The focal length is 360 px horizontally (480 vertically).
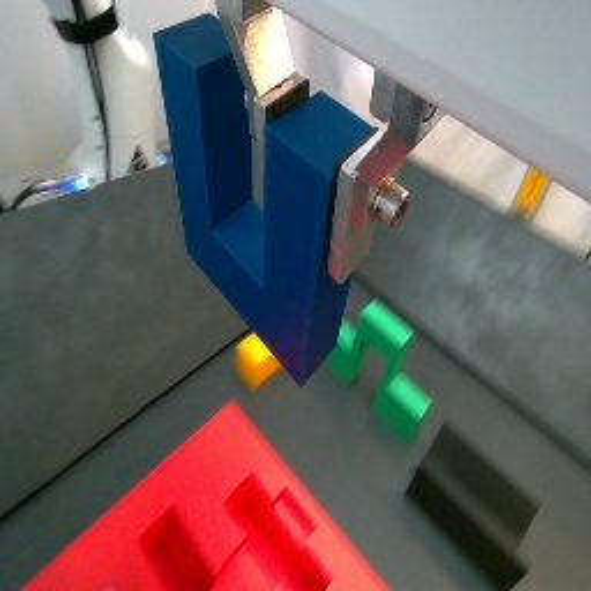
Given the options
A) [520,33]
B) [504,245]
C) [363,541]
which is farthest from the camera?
[504,245]

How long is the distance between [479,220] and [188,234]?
57.0cm

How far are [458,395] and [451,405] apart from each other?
24 mm

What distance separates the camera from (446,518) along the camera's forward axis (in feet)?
1.304

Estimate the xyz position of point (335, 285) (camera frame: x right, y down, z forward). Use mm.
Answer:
(20, -4, 155)

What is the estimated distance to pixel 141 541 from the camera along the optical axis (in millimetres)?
308

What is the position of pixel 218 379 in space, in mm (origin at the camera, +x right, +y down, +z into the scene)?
(-95, 83, 490)

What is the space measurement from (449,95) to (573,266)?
63.2 centimetres

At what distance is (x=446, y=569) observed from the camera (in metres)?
0.385

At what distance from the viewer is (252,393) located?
48.6 centimetres

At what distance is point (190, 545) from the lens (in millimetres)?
326

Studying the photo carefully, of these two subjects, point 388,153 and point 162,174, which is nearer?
point 388,153

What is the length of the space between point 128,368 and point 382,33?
1.389ft

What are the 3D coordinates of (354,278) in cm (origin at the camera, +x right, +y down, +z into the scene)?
(12.5, -2.8, 68.7)

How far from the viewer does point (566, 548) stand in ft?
1.389

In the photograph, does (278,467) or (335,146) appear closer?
(335,146)

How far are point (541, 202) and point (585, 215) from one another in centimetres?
6.6

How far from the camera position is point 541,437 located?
1.712 ft

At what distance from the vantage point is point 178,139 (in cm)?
17.0

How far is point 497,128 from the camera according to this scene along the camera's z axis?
6.6 centimetres

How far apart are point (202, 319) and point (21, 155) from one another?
55.4cm

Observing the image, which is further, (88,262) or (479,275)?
(479,275)

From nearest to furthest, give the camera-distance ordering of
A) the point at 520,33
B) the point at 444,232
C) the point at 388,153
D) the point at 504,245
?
the point at 520,33
the point at 388,153
the point at 504,245
the point at 444,232
